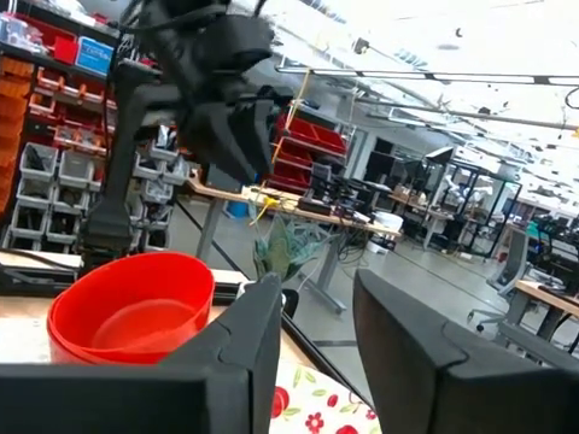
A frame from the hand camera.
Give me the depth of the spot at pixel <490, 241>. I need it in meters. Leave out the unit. 5.68
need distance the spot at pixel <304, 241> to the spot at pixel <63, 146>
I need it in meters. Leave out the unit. 2.00
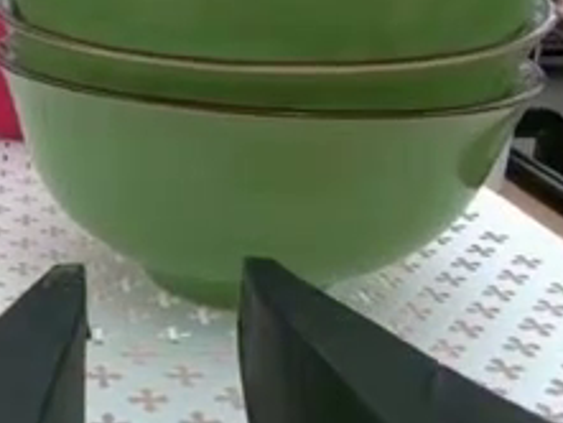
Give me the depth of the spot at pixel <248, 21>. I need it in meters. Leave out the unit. 0.16
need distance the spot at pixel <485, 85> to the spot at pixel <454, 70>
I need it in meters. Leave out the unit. 0.01
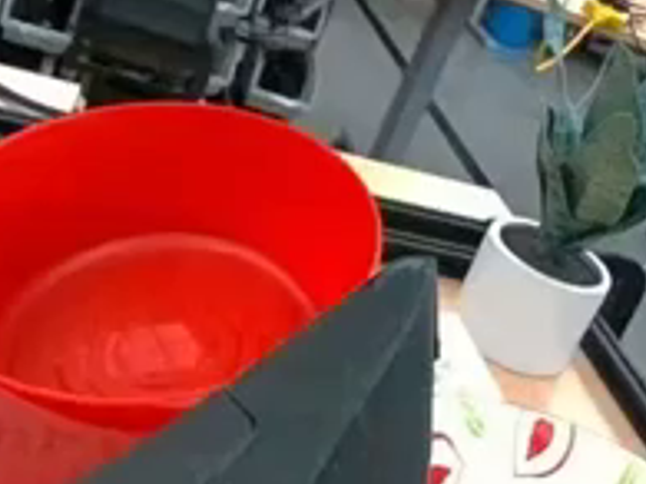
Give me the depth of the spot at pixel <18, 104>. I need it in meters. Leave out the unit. 0.80
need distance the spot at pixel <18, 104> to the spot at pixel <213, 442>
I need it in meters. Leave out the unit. 0.76
